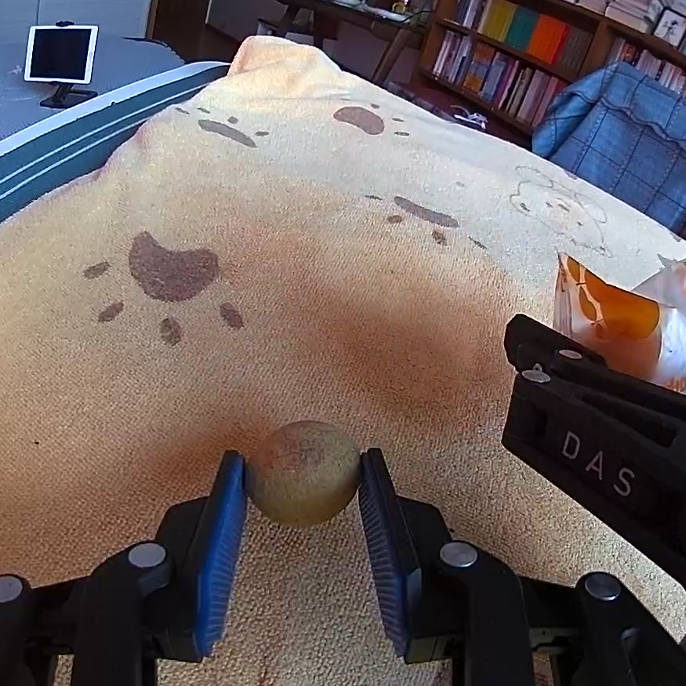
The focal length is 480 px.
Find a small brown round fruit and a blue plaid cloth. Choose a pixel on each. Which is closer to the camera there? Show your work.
Small brown round fruit: pixel (304, 472), depth: about 11.1 cm
Blue plaid cloth: pixel (613, 128), depth: about 106.9 cm
Compare the depths: 11.1 < 106.9
Closer: small brown round fruit
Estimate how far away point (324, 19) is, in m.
2.59
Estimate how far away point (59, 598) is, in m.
0.07
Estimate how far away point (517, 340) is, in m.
0.16
